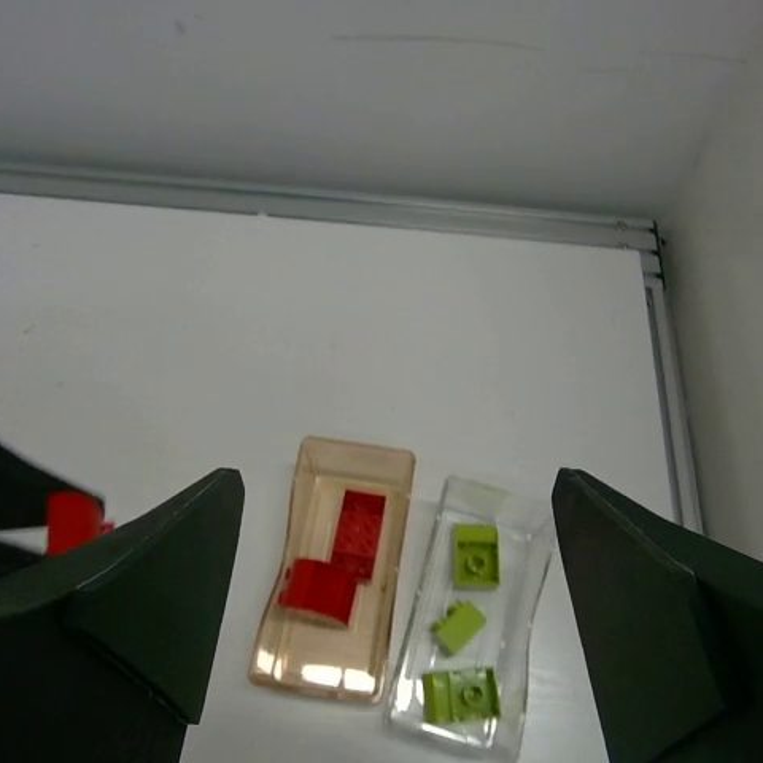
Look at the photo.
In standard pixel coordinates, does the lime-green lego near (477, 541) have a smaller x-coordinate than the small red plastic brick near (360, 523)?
No.
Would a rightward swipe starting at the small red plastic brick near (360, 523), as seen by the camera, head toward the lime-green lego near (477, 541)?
Yes.
